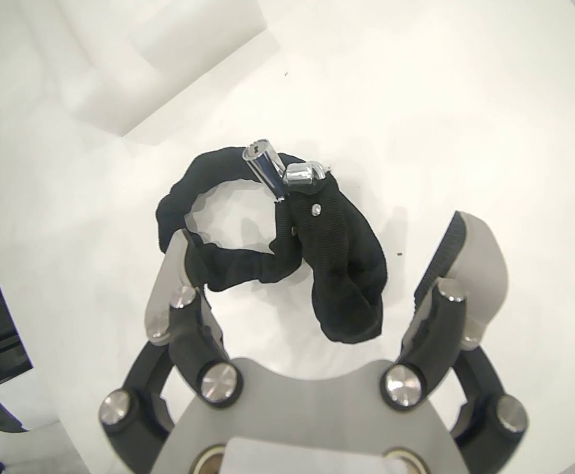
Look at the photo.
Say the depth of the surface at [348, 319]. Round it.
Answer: About 14 cm from the camera.
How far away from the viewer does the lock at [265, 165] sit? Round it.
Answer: The camera is 13 cm from the lock at [265, 165].
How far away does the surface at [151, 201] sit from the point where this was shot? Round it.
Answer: That's 21 cm.
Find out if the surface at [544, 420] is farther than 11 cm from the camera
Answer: yes
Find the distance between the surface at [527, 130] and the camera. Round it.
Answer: About 17 cm.
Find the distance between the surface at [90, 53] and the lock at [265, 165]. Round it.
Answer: Straight line: 19 cm.
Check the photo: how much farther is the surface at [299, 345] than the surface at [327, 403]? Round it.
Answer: Something like 14 cm.
